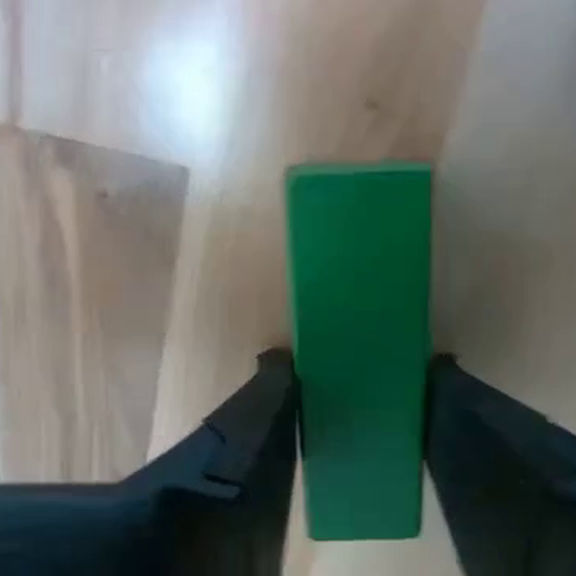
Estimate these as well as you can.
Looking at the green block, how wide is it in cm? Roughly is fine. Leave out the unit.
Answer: 2
